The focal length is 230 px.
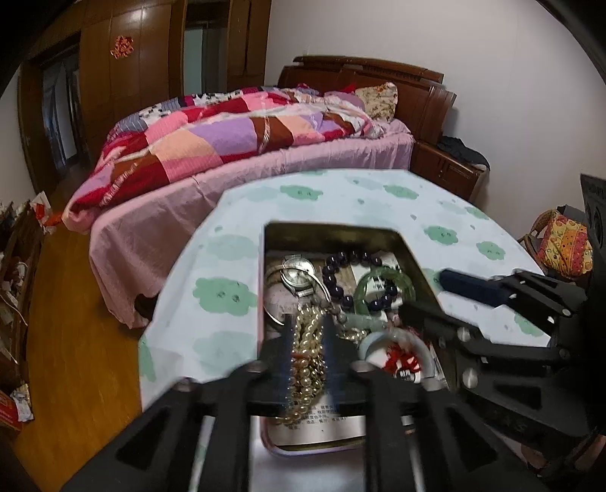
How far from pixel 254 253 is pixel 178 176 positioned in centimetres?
60.4

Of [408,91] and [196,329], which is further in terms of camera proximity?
[408,91]

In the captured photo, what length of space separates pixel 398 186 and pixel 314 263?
27.5 cm

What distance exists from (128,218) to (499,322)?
883mm

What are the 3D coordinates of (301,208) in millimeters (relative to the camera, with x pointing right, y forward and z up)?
(-6, 324, 74)

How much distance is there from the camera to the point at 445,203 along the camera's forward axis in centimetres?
39.3

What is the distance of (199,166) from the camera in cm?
69.2

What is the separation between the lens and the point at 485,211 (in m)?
1.468

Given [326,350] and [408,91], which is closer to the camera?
[326,350]

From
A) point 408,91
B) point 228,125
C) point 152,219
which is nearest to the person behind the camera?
point 152,219

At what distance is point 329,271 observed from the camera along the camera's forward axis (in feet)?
0.770

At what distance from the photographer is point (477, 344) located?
3.30 inches

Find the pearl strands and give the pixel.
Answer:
[309, 341]

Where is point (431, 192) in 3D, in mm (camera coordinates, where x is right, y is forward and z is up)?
(259, 413, 140)

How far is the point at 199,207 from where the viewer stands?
27.93 inches

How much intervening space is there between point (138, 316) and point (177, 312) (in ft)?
2.575

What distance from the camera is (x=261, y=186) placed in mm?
358

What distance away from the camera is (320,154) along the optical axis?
974 millimetres
